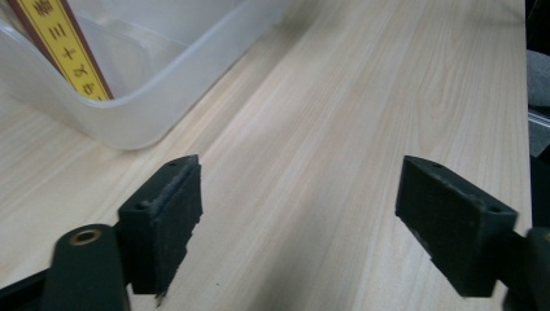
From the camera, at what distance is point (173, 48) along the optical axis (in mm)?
235

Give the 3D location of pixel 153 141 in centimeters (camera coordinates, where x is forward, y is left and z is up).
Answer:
(17.2, 7.4, 0.8)

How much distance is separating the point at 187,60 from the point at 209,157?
5.9cm

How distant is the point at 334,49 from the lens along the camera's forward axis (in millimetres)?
254

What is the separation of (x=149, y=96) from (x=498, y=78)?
287 mm

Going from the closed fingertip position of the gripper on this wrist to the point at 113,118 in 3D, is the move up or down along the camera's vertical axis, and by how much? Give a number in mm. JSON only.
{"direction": "up", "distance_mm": 25}

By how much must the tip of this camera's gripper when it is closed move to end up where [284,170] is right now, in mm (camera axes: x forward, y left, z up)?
(64, 4, -3)

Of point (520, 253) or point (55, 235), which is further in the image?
point (55, 235)

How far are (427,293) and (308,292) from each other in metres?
0.06

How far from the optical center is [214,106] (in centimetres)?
20.4

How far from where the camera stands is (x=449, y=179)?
7.8cm

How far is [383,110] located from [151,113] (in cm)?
16.3

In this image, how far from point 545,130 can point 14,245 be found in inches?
58.49

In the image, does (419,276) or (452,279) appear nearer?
(452,279)

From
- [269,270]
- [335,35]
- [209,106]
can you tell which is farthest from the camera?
[335,35]

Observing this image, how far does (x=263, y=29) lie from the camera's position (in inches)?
9.86

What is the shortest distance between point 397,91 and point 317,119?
0.08 m

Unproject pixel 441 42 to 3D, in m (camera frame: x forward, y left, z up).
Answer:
(0.276, -0.166, 0.112)

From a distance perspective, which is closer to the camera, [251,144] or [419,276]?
[419,276]

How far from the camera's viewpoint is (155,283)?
0.07 metres

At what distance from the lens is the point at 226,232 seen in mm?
152

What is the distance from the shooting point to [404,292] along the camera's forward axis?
140 mm

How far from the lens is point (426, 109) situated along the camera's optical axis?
0.22m

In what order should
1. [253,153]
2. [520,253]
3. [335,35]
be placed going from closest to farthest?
[520,253]
[253,153]
[335,35]

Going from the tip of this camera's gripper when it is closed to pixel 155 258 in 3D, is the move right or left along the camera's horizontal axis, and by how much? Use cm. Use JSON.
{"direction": "left", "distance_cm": 3.9}

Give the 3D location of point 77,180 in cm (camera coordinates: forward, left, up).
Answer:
(16.3, 11.5, -1.5)

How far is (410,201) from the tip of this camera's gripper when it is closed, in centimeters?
4.1
